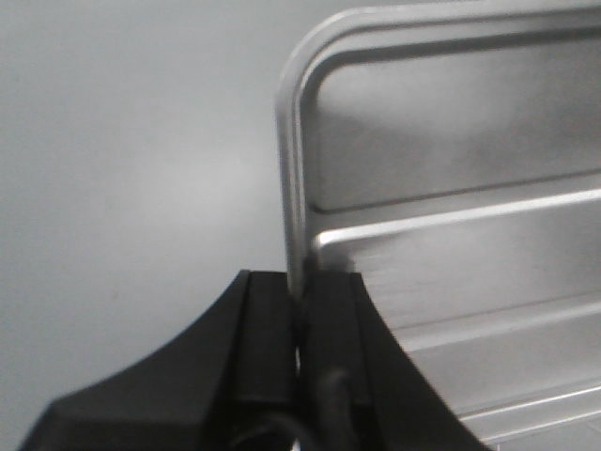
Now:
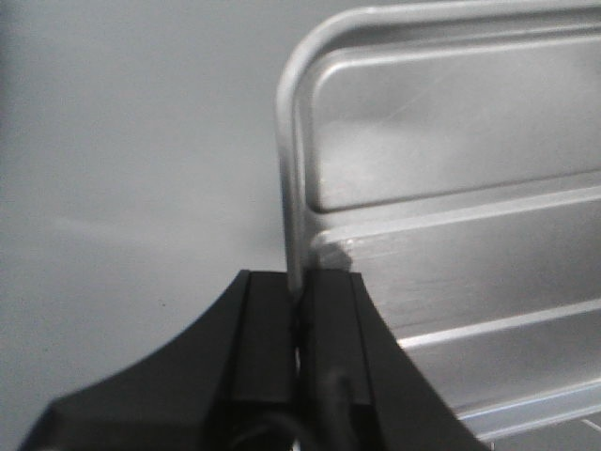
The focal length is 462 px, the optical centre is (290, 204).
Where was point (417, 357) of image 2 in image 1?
[418, 357]
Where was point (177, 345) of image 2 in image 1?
on the gripper
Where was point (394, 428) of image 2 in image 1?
on the gripper
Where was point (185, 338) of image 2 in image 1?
on the gripper
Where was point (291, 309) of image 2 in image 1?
on the gripper
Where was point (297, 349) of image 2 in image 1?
on the gripper
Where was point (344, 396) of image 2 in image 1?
on the gripper
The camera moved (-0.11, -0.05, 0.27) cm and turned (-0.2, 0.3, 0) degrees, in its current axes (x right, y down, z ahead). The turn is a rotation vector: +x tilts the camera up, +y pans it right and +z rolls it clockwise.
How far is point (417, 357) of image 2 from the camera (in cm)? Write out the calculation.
In image 1: (418, 357)
Lens distortion: small
With the camera's turn undone = (418, 357) rotated by (0.2, -0.3, 0) degrees = (415, 355)
Shift in x = 415 - 417 = -2 px, too small to triangulate
Depth by eye ≈ 17.8 cm
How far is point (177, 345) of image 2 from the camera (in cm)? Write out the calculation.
In image 1: it moves with the camera, so can't triangulate
Depth by eye ≈ 8.0 cm
